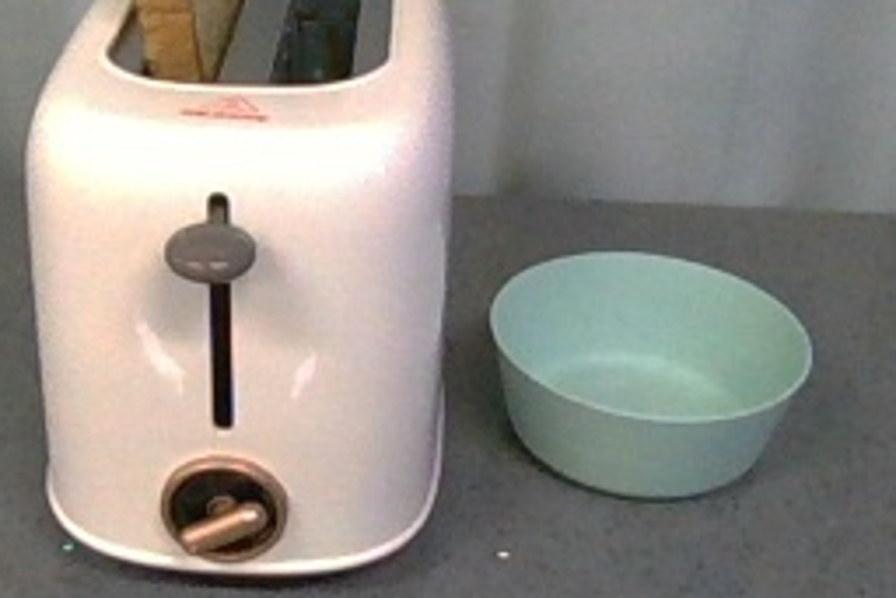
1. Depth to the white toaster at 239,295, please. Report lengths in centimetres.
39.5 cm.
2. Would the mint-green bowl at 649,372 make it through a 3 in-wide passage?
No.
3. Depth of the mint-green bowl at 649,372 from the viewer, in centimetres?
57.9 cm.
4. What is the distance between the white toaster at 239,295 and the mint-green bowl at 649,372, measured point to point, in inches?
9.6 in.
